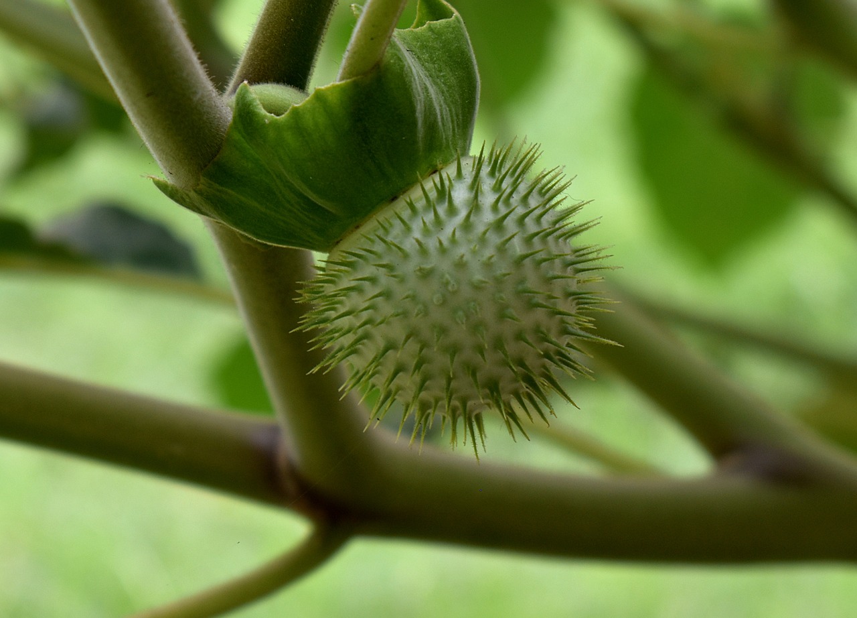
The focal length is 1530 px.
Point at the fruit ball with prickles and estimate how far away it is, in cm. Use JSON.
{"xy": [461, 296], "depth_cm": 18.4}
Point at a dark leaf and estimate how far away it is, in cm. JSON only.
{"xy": [122, 239], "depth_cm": 30.6}
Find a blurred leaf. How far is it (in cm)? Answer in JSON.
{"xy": [704, 175], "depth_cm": 40.2}
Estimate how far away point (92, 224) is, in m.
0.30
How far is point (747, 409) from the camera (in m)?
0.25
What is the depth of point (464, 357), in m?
0.18
